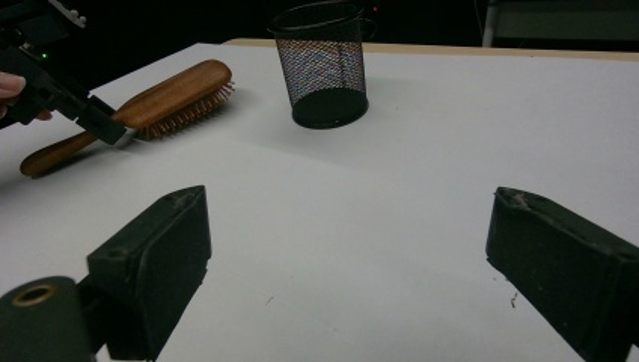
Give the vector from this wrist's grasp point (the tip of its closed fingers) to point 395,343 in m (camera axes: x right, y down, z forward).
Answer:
(0.029, 0.073, 0.047)

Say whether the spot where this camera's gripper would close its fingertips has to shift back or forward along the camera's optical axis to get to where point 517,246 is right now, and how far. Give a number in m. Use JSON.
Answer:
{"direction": "back", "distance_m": 0.029}

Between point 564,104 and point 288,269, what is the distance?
28.2 cm

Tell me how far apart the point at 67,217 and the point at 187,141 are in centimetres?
13.0

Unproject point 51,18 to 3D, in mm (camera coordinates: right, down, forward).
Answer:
(-238, -144, 290)

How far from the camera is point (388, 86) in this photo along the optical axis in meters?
0.38

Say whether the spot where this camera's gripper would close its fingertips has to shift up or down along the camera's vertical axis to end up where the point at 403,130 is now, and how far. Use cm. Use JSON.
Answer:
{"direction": "up", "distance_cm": 5.3}

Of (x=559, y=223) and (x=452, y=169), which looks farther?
(x=452, y=169)

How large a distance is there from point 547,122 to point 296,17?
244 mm

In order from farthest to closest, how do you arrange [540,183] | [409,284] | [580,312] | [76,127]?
[76,127]
[540,183]
[409,284]
[580,312]

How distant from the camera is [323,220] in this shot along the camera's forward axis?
0.23m

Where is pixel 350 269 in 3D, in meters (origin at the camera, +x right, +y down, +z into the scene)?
(0.019, 0.053, 0.196)

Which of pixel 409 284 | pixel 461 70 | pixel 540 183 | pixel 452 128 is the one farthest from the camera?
pixel 461 70

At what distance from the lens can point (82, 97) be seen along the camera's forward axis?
34.6 cm

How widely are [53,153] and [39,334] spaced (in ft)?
1.26

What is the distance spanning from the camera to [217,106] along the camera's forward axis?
0.41 metres

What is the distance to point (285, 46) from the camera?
0.950ft

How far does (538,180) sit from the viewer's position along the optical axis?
0.744 ft

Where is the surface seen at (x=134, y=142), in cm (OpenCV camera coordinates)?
(-21.1, -4.3, 37.3)

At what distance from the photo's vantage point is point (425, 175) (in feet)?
0.82

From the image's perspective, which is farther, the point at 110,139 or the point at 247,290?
the point at 110,139

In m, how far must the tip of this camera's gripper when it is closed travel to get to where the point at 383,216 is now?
0.12

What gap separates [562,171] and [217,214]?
253 millimetres

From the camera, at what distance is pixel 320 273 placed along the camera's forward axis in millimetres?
197

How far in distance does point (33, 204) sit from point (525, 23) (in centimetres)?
169.3

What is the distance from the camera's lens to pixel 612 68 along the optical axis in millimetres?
324

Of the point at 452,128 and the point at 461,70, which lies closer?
the point at 452,128
